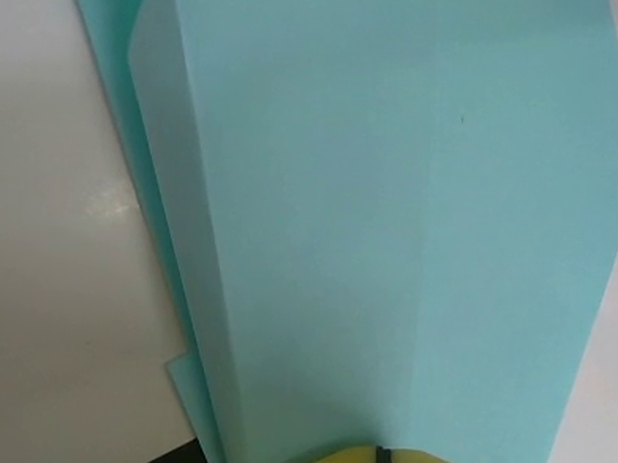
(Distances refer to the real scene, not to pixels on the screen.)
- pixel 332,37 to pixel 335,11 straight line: 0.4 cm
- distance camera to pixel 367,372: 8.9 cm
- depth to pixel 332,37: 8.5 cm
